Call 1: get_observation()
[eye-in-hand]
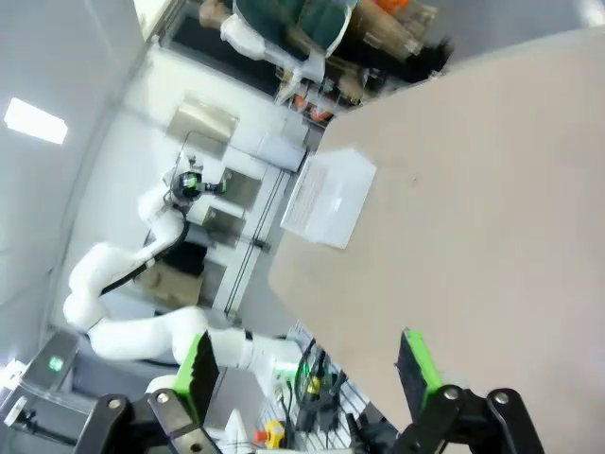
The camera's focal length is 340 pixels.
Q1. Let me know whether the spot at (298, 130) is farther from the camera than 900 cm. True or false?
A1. False

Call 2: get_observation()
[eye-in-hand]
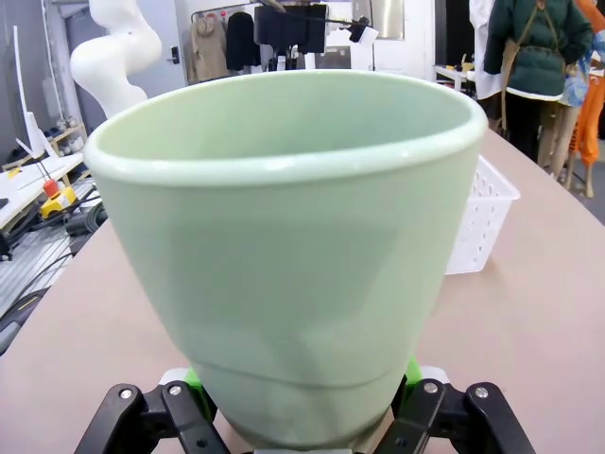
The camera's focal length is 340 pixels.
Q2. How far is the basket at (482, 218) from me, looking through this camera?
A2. Roughly 20.9 cm

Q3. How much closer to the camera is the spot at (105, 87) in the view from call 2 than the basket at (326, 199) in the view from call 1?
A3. 31.8 cm

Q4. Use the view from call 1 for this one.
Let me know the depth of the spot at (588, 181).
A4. Roughly 27.7 cm

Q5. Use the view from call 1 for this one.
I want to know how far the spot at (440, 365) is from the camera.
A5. Roughly 39.5 cm

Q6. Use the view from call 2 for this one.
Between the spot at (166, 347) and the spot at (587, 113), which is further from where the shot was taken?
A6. The spot at (587, 113)

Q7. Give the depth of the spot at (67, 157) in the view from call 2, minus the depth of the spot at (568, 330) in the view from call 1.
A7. 70.8 cm

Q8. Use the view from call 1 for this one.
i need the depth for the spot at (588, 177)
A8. Roughly 27.8 cm

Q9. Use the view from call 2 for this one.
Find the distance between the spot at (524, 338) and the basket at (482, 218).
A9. Roughly 8.7 cm

